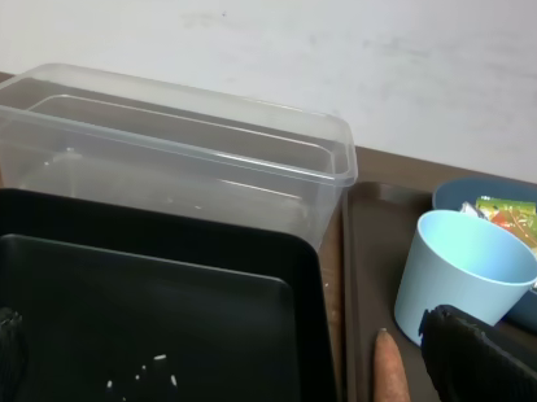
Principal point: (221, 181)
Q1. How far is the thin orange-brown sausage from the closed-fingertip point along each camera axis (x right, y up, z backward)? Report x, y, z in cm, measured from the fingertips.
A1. (10.9, -8.1, -17.7)

